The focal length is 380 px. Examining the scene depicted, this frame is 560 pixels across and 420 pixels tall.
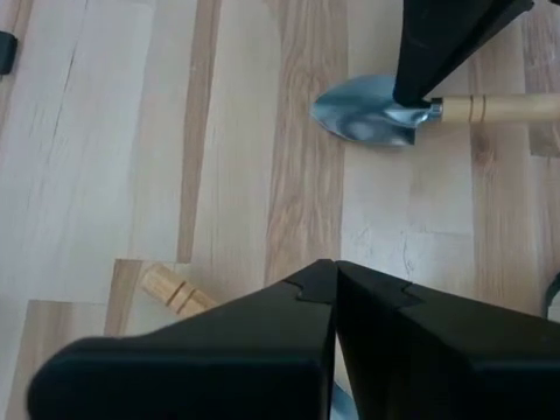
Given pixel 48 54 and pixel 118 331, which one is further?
pixel 48 54

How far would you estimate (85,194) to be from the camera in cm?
23.2

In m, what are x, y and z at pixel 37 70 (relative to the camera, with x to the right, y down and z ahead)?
(-0.152, -0.088, 0.246)

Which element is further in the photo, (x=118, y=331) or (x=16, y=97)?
(x=16, y=97)

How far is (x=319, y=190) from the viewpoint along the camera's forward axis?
0.240 m

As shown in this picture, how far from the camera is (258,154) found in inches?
9.55

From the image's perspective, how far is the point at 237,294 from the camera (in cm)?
22.5

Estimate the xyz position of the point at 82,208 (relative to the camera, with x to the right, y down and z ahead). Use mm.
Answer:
(-117, -1, 231)

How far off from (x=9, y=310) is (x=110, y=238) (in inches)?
2.56

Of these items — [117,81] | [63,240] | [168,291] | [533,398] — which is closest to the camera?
[533,398]

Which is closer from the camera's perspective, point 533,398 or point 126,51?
point 533,398

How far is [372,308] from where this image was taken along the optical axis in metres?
0.073

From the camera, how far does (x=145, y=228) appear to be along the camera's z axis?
0.230 m

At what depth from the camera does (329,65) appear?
25.7 centimetres

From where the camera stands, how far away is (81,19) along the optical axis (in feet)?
0.836

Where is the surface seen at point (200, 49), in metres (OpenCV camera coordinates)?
(-0.053, -0.106, 0.255)

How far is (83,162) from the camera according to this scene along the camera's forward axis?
0.775ft

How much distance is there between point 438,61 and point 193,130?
0.499ft

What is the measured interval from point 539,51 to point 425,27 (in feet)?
0.426

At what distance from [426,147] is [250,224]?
0.127 meters

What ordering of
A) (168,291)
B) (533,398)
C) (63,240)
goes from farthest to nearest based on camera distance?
(63,240) → (168,291) → (533,398)

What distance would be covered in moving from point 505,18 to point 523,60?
0.085 m

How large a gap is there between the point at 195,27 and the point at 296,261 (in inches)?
6.70
